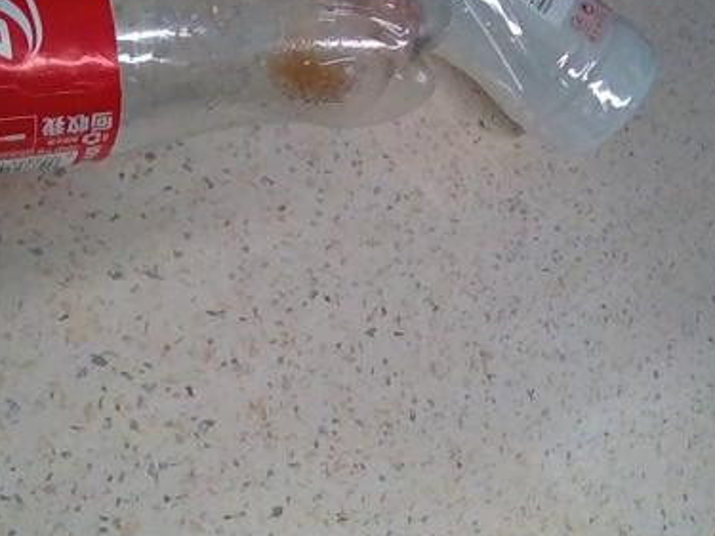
<question>depth from camera for the red-labelled bottle at pixel <4, 42>
Round it.</question>
<answer>Around 16 centimeters.</answer>
<question>distance from the spot at <225, 172> to the spot at <69, 208>? Round it.</question>
<answer>Around 5 centimeters.</answer>
<question>Is the camera more than 90 centimeters away from the spot at <649, 184>?</question>
<answer>No.</answer>
<question>How far away from the viewer does the spot at <69, 208> sit? Round it.</question>
<answer>Around 22 centimeters.</answer>
<question>How far does the camera sit from the spot at <279, 206>? Round it.</question>
<answer>Around 26 centimeters.</answer>
<question>Quick check: how far is the spot at <649, 184> from the red-labelled bottle at pixel <4, 42>? Round it.</question>
<answer>Around 31 centimeters.</answer>
